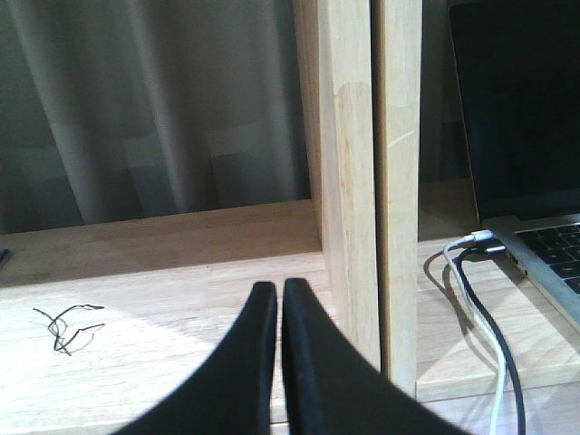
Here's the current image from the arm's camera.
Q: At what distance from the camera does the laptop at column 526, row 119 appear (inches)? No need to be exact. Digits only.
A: 18
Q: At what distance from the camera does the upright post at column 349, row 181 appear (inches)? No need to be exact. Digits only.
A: 9
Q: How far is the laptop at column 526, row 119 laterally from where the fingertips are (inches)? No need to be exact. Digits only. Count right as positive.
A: +10
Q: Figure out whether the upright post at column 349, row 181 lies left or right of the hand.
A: right
